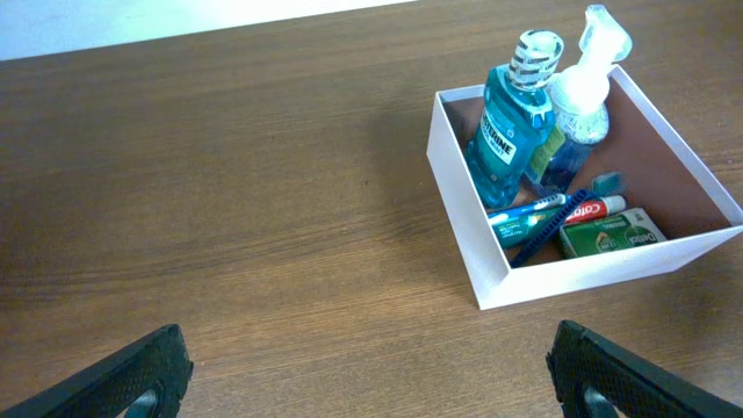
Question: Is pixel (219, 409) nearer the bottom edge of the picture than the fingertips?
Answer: yes

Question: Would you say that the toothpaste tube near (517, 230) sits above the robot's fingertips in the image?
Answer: yes

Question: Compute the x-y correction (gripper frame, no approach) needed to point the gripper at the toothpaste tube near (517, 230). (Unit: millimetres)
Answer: 143 millimetres to the right; 109 millimetres down

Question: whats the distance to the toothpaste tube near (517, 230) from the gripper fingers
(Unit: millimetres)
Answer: 310 millimetres

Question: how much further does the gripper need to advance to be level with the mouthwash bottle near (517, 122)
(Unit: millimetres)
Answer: 229 millimetres

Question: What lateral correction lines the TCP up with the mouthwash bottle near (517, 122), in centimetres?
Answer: 11.6 centimetres to the right

